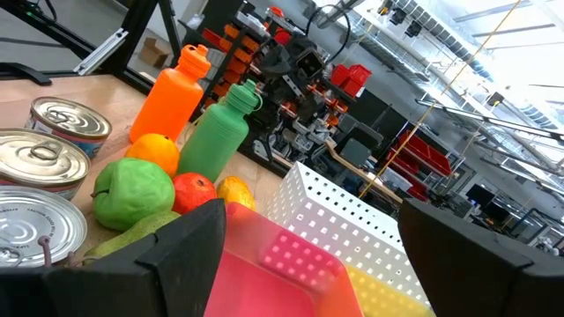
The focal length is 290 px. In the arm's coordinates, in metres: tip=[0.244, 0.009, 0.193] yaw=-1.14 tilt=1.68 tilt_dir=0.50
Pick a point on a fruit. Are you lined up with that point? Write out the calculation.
Fruit: pixel (134, 187)
Spot straight below the gripper: below the image
Error right in the image ≈ -0.110 m
Error up in the image ≈ 0.173 m
Image right, in the arm's axes = (cos(yaw), sin(yaw)) = (cos(-1.14), sin(-1.14)) = (0.418, -0.909)
Image up, in the arm's axes = (-sin(yaw), cos(yaw)) = (0.909, 0.418)
Move = error right × image right + error up × image up = -0.110 × (0.418, -0.909) + 0.173 × (0.909, 0.418) = (0.111, 0.172) m
New position = tip + move = (0.244, 0.009) + (0.111, 0.172) = (0.355, 0.181) m
Distance to move = √(0.111² + 0.172²) = 0.205 m
Lined up (within 0.02 m)? 0.205 ≥ 0.02, so no
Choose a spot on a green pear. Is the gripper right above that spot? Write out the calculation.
Green pear: pixel (153, 221)
Spot straight below the gripper: below the image
Error right in the image ≈ -0.072 m
Error up in the image ≈ 0.139 m
Image right, in the arm's axes = (cos(yaw), sin(yaw)) = (cos(-1.14), sin(-1.14)) = (0.418, -0.909)
Image up, in the arm's axes = (-sin(yaw), cos(yaw)) = (0.909, 0.418)
Move = error right × image right + error up × image up = -0.072 × (0.418, -0.909) + 0.139 × (0.909, 0.418) = (0.096, 0.124) m
New position = tip + move = (0.244, 0.009) + (0.096, 0.124) = (0.340, 0.133) m
Distance to move = √(0.096² + 0.124²) = 0.157 m
Lined up (within 0.02 m)? 0.157 ≥ 0.02, so no
